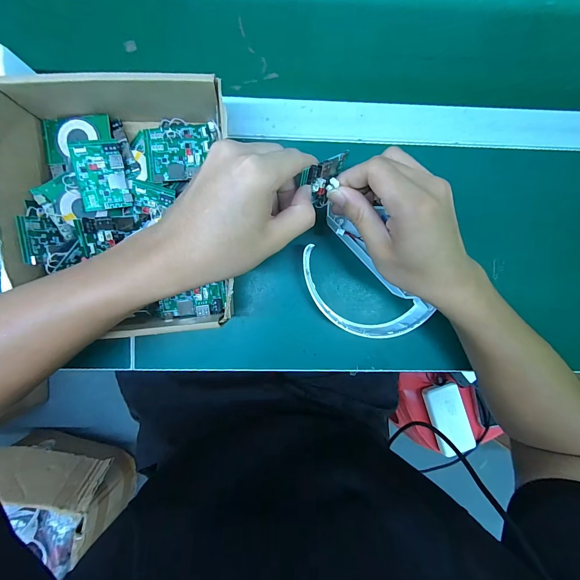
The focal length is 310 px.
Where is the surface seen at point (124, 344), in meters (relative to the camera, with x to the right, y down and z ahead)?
(-0.174, 0.057, 0.320)

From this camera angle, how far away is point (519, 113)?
1.084 ft

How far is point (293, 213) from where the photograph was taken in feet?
0.74

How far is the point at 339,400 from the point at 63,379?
3.310ft

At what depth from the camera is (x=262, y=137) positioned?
323 mm

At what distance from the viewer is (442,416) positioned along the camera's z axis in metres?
0.63

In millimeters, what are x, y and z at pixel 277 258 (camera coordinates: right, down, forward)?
(-13, -34, 329)

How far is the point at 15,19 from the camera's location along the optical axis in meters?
0.66

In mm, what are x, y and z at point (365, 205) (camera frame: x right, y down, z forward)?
(59, -66, 238)

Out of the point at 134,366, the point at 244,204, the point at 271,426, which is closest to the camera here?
the point at 244,204

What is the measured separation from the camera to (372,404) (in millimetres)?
508

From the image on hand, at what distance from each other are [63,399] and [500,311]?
4.159 ft

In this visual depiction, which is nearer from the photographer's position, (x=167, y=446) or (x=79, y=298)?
(x=79, y=298)

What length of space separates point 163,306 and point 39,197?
0.464 ft

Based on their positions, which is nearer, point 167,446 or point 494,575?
point 494,575

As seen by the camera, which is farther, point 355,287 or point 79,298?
point 355,287

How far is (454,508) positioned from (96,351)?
368 millimetres

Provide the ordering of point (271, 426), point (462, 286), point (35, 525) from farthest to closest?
point (35, 525), point (271, 426), point (462, 286)

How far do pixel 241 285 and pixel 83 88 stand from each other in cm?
22.6

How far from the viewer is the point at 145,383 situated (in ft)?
1.51

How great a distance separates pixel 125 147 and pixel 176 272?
17.4 centimetres

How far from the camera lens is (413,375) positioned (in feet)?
2.12

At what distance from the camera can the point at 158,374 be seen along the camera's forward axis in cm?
45.6
